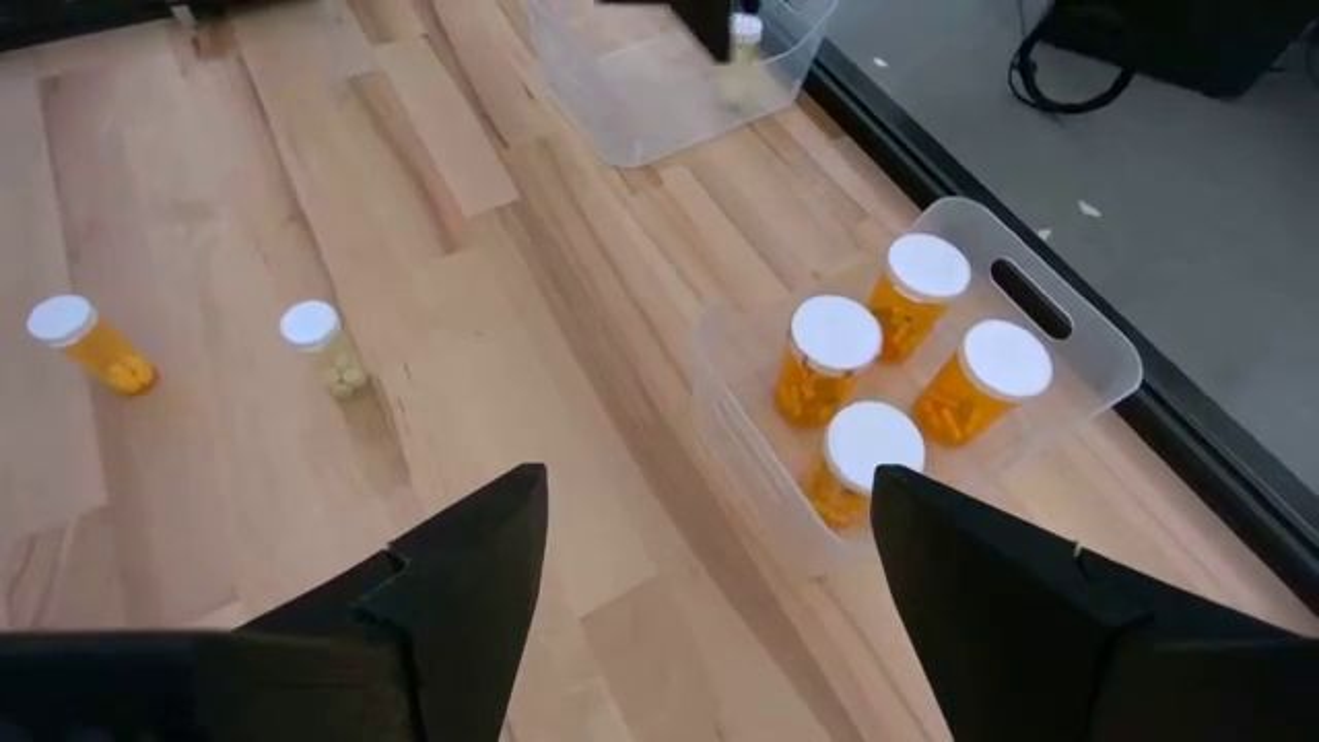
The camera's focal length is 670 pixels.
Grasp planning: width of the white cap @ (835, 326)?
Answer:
4.4cm
